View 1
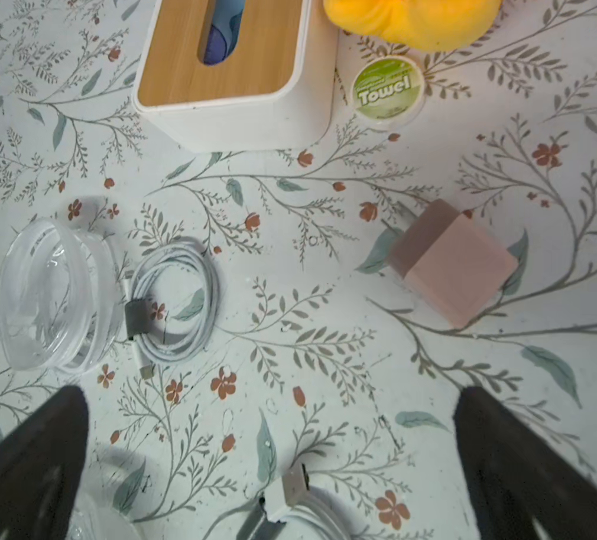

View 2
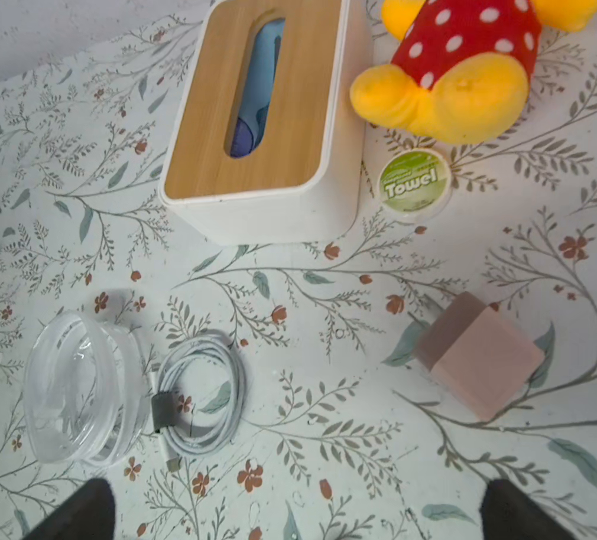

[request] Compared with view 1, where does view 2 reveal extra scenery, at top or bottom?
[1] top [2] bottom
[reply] [1] top
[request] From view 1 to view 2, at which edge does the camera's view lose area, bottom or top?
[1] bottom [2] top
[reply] [1] bottom
